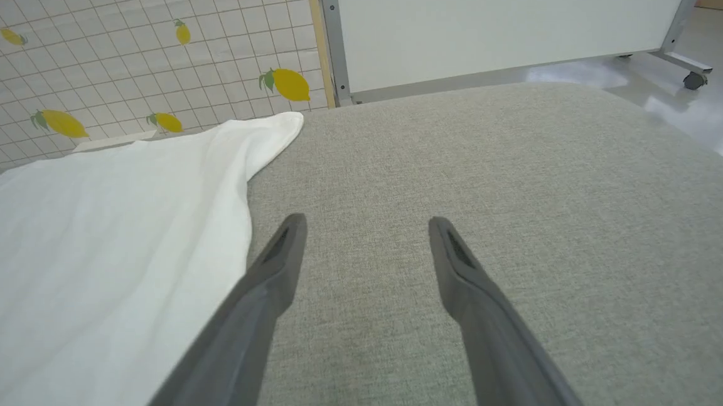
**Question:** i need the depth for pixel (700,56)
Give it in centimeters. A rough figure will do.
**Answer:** 102

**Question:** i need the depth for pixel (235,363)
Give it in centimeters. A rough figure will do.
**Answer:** 6

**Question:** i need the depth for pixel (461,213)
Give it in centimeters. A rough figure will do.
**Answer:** 19

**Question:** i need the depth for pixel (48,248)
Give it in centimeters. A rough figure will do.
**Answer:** 19

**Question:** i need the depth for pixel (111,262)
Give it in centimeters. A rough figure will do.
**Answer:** 18

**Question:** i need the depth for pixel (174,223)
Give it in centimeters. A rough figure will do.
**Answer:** 20

